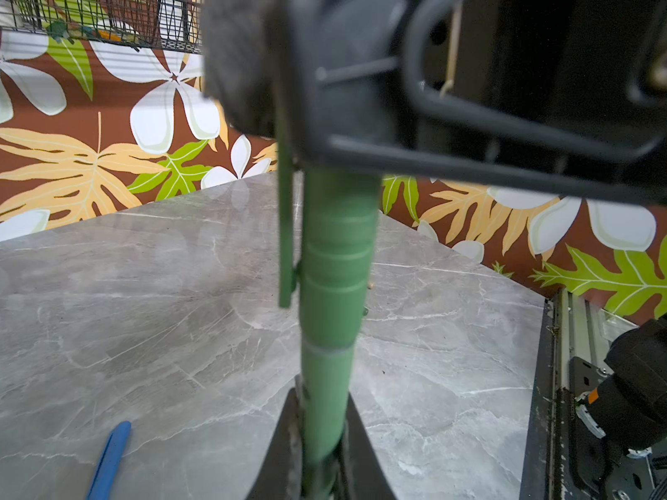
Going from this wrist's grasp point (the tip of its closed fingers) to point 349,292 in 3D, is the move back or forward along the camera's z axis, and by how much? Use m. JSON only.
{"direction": "back", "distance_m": 0.040}

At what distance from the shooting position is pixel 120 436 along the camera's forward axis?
0.25 m

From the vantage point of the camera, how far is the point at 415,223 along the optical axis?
2.467ft

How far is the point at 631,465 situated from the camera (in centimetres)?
33.6

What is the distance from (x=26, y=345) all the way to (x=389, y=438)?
41.4 centimetres

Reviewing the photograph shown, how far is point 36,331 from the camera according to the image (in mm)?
309

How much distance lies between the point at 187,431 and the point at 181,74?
54.9 cm

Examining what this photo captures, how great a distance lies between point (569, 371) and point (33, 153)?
33.44 inches

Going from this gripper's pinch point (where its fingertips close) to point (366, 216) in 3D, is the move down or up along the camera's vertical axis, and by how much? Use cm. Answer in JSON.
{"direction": "up", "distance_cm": 5.5}

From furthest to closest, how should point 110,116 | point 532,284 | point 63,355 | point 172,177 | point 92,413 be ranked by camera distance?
1. point 532,284
2. point 172,177
3. point 110,116
4. point 63,355
5. point 92,413

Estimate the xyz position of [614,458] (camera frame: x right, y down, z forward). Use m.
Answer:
(0.309, 0.216, 0.332)

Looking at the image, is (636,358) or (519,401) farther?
(519,401)

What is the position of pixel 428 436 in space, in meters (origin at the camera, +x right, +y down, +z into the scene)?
(0.104, 0.194, 0.321)

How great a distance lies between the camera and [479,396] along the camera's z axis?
0.38m

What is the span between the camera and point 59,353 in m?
0.30

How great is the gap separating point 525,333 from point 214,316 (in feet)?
1.63

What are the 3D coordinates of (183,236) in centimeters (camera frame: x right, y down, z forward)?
(-27.4, -2.3, 49.4)

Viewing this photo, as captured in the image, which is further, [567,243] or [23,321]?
[567,243]

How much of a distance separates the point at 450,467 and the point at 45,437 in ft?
1.28

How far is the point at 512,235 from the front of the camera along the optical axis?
24.94 inches

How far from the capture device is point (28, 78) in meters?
0.35

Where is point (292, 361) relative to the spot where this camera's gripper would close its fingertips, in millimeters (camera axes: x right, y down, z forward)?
(-46, 81, 259)

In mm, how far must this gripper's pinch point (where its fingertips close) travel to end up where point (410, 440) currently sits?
277

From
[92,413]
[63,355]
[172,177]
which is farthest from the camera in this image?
[172,177]

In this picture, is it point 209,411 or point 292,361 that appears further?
point 292,361

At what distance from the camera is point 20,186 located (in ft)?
1.28

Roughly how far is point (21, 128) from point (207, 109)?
29.6 cm
